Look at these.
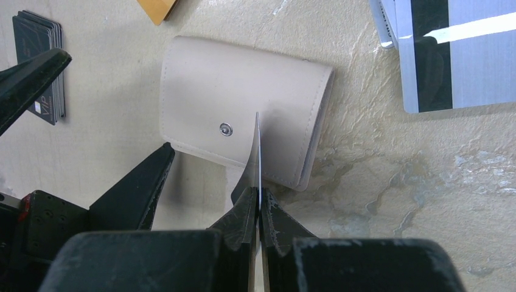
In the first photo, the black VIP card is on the left.
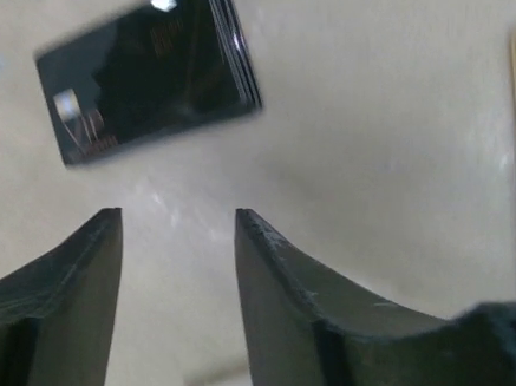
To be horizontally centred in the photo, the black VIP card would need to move right.
